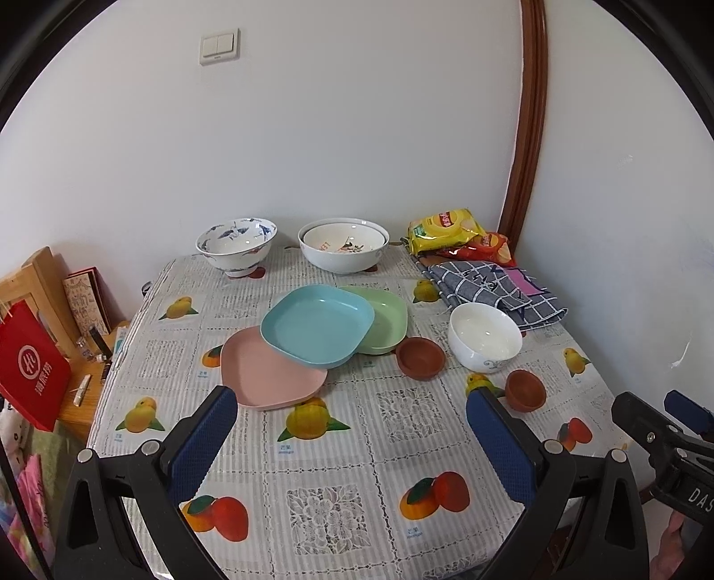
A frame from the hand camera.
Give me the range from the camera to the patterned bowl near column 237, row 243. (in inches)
23.6 inches

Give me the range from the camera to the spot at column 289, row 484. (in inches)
9.8 inches

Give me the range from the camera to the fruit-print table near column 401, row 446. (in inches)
11.6 inches

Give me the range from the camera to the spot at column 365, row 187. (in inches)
24.8 inches

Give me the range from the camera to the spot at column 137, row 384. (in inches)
12.5 inches

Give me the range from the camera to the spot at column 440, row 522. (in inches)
8.6 inches

